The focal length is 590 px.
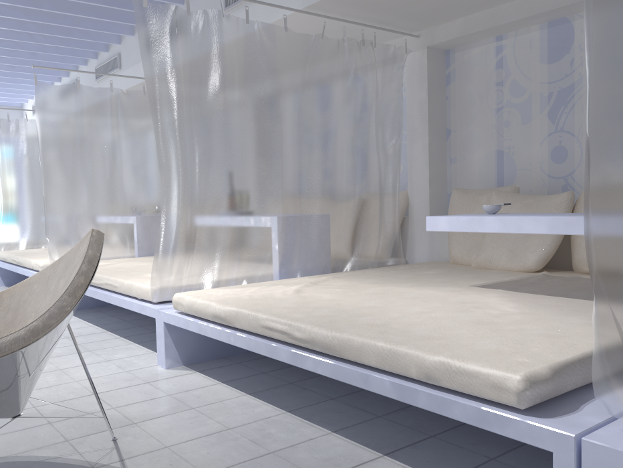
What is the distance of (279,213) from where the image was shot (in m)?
3.44

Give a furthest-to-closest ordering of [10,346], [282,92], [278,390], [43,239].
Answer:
[43,239] > [282,92] > [278,390] > [10,346]

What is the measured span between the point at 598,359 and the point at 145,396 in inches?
75.4

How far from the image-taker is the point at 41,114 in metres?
4.71

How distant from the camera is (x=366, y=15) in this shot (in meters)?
3.79

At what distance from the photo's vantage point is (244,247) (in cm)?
338

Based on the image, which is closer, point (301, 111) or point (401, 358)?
point (401, 358)

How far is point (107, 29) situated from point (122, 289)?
3.06 meters

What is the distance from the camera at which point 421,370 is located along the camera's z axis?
1656 mm

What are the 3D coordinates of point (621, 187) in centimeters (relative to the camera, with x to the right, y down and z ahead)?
(73, -11, 142)

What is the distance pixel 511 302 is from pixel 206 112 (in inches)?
72.4

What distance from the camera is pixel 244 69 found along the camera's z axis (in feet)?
11.0

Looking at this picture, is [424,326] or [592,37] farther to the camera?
[424,326]

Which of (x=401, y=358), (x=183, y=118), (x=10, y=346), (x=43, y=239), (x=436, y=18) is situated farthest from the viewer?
(x=43, y=239)

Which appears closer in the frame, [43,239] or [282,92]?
[282,92]

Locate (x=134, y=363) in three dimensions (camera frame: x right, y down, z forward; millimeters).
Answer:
(-944, 689, 3127)

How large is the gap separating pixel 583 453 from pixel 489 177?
2938 millimetres

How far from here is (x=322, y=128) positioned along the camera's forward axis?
3.67 meters

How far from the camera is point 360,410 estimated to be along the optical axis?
92.3 inches

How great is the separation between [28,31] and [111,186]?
1693 millimetres

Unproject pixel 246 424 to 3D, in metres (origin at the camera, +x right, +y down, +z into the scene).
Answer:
(-0.25, 0.72, 2.23)

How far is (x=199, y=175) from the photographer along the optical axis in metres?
3.17

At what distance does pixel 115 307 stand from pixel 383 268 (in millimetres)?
2433
